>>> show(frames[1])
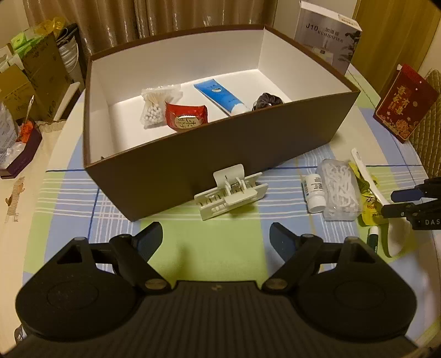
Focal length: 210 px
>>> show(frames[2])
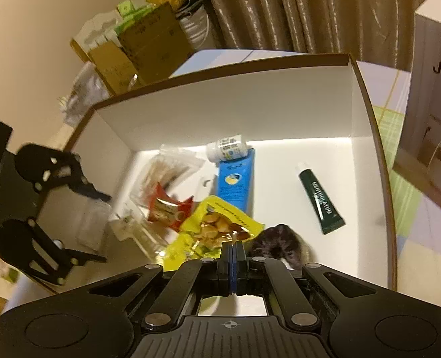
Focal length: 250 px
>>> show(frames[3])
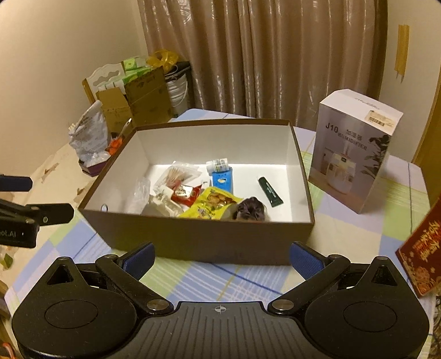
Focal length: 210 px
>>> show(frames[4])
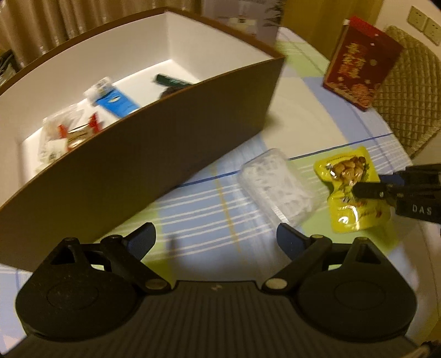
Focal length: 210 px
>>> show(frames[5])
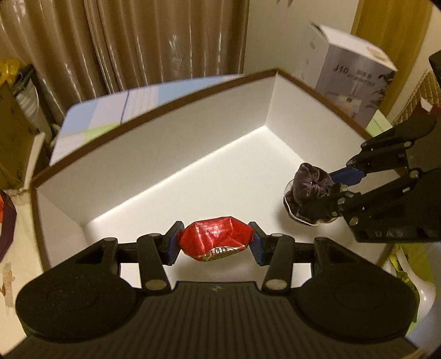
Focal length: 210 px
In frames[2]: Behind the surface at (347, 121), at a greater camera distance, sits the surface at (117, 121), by 8.9 centimeters.
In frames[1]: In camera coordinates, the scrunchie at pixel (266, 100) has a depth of 31.2 centimeters.
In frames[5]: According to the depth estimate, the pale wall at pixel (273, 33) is 79.5 centimeters from the camera.
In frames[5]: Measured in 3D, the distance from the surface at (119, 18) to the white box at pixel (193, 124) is 113.5 centimeters.
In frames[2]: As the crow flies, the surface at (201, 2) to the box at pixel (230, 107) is 126.7 centimeters.
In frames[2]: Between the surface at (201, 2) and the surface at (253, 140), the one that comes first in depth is the surface at (253, 140).
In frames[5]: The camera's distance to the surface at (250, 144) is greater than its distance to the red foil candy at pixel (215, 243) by 19.7 centimeters.
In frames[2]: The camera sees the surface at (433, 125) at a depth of 14.3 centimeters.
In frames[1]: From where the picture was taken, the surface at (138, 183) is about 17.7 centimeters away.
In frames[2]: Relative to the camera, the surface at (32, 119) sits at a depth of 121.1 centimeters.
